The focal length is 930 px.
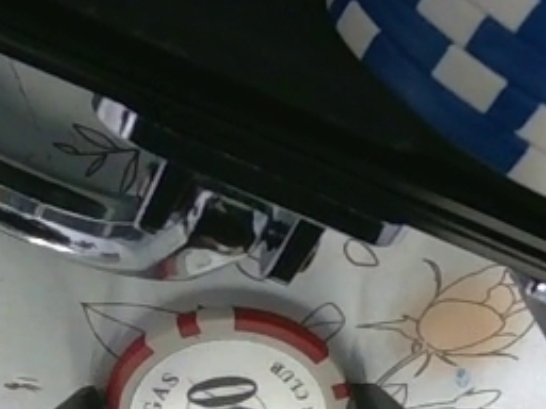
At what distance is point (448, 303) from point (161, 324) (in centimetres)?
4.4

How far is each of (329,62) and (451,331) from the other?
0.07 metres

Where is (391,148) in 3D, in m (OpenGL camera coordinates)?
(0.011, 0.005, -0.088)

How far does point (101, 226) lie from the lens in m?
0.12

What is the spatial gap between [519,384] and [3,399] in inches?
3.31

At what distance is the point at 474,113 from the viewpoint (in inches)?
3.09

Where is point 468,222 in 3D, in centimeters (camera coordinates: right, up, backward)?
(2.0, -0.2, -9.4)

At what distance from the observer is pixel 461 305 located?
5.61 inches

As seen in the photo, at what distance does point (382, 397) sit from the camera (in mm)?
133

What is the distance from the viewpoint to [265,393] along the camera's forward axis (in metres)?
0.14

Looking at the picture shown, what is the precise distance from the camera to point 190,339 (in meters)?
0.14

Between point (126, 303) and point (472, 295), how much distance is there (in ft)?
0.17

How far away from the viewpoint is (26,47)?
83mm

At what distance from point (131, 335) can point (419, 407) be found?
0.161 ft

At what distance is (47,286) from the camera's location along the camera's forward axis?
0.448 feet

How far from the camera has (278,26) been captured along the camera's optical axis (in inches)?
3.22

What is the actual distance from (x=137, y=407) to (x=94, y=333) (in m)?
0.01

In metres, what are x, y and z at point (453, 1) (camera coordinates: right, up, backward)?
(0.015, 0.016, -0.078)
